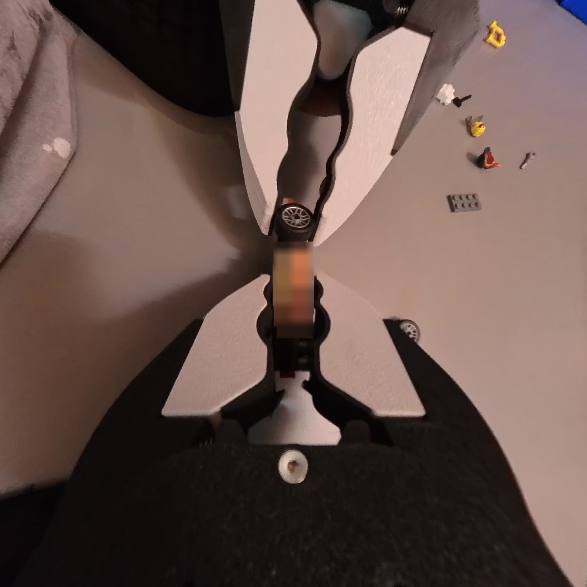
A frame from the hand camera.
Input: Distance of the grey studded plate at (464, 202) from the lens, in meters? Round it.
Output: The grey studded plate at (464, 202) sits about 0.22m away.
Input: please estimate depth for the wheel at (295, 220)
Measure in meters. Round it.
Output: Looks like 0.13m.
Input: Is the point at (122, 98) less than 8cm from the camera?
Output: no
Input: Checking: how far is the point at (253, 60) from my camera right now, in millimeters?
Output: Close to 98mm.
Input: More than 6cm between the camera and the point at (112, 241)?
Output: yes
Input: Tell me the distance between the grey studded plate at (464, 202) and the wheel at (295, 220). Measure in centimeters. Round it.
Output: They're about 19cm apart.
